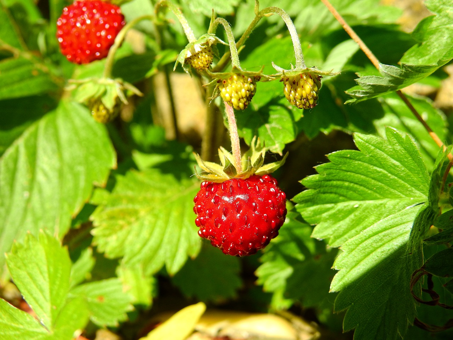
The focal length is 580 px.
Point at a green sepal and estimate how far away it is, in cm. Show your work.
Location: (230, 169)
Edges: (195, 171), (287, 155)
Apparent size = sqrt((287 - 195)^2 + (171 - 155)^2) = 93 px
Physical size ≈ 1.3 cm
Distance from the camera = focal length * physical size / apparent size = 580 * 1.3 / 93 = 8.1 cm
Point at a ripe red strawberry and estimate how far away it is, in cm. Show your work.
Location: (240, 213)
Edges: (195, 221), (285, 206)
Apparent size = sqrt((285 - 195)^2 + (221 - 206)^2) = 91 px
Physical size ≈ 1.2 cm
Distance from the camera = focal length * physical size / apparent size = 580 * 1.2 / 91 = 7.6 cm
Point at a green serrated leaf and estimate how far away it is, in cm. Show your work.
Location: (149, 221)
Edges: (92, 232), (192, 211)
Apparent size = sqrt((192 - 92)^2 + (232 - 211)^2) = 102 px
Physical size ≈ 1.9 cm
Distance from the camera = focal length * physical size / apparent size = 580 * 1.9 / 102 = 10.8 cm
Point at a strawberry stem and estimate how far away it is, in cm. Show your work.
Location: (234, 137)
Edges: (225, 101), (239, 172)
Apparent size = sqrt((239 - 225)^2 + (172 - 101)^2) = 72 px
Physical size ≈ 1.0 cm
Distance from the camera = focal length * physical size / apparent size = 580 * 1.0 / 72 = 8.1 cm
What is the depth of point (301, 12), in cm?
11.1
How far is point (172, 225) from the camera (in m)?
0.108
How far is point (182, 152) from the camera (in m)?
0.123
